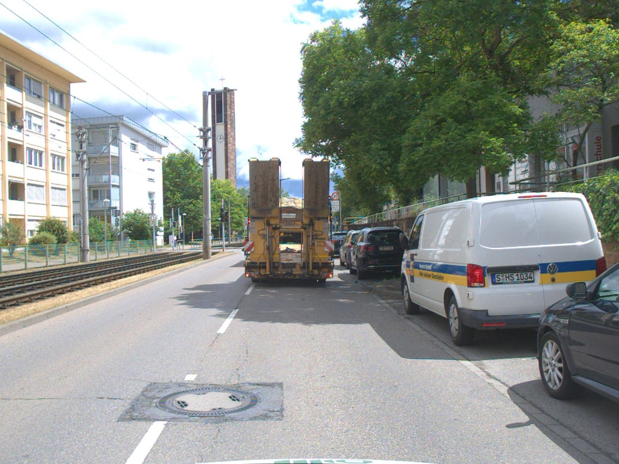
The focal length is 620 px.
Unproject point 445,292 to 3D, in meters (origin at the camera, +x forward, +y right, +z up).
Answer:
(9.20, 1.99, -0.84)

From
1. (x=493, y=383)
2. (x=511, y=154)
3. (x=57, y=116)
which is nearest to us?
(x=493, y=383)

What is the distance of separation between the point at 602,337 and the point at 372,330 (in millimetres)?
5205

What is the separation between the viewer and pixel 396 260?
65.7 ft

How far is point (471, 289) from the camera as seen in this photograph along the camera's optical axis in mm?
8115

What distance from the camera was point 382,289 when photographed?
1581 cm

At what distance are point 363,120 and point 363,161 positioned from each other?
1.06 meters

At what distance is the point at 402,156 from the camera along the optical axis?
14.3 meters

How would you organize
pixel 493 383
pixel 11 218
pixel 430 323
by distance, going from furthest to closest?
pixel 11 218
pixel 430 323
pixel 493 383

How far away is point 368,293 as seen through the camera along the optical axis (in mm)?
16006

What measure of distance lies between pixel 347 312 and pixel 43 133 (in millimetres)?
44160

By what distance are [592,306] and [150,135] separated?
7326 cm

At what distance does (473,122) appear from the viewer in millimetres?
13702

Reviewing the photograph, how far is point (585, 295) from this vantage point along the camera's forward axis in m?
5.29

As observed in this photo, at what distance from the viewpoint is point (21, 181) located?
45.5 meters

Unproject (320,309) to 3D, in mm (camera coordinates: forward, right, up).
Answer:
(12809, 218, -1525)

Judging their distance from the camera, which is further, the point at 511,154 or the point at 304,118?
the point at 304,118

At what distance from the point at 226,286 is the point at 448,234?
10.2 metres

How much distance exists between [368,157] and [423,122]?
6.20 feet

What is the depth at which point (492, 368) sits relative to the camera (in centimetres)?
721

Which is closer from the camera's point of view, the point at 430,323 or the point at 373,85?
the point at 430,323

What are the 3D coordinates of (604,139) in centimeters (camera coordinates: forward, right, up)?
(1855, 862, 259)

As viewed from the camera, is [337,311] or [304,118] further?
[304,118]
